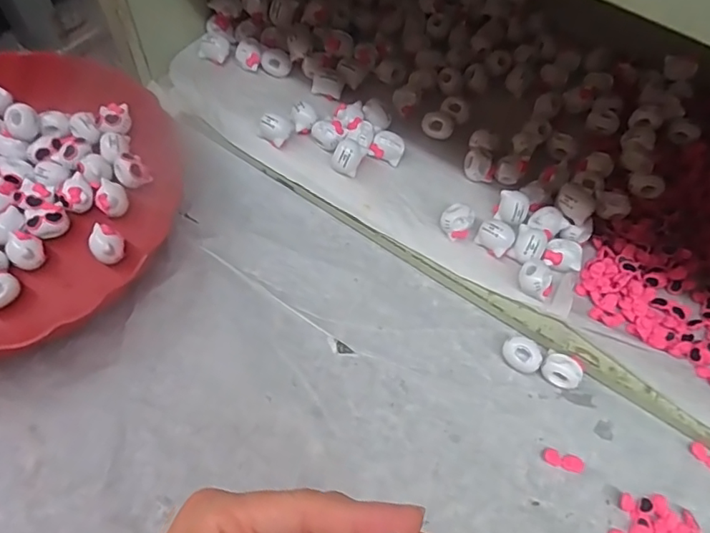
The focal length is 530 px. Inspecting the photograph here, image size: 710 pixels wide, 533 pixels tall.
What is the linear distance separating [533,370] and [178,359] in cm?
23.2

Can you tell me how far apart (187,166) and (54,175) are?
0.094m

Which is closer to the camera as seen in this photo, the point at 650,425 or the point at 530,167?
the point at 650,425

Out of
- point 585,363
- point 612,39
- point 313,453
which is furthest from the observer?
point 612,39

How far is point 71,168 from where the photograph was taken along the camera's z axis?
39.9 centimetres

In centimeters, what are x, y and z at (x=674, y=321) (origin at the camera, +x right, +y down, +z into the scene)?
(21.7, 3.7, 35.8)

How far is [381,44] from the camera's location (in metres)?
0.465

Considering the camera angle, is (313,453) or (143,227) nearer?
(313,453)

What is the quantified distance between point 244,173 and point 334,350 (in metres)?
0.166

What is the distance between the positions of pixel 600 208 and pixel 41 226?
0.395 meters

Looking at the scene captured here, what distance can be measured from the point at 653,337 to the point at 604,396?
0.051 meters

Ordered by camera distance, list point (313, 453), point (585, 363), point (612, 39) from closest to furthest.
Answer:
point (313, 453), point (585, 363), point (612, 39)

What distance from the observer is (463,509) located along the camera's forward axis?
1.020 feet

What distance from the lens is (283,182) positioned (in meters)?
0.422

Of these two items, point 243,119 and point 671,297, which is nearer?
point 671,297

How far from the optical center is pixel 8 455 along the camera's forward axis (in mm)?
310

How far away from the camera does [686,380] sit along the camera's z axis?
1.118ft

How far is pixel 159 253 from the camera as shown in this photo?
1.219 ft

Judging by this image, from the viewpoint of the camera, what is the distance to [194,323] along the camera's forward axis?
1.168 ft

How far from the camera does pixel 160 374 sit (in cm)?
33.9

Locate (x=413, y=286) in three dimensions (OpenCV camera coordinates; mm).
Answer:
(43, 14, 386)

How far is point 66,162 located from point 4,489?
228mm

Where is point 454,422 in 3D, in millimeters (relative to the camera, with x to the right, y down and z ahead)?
(63, 99, 334)
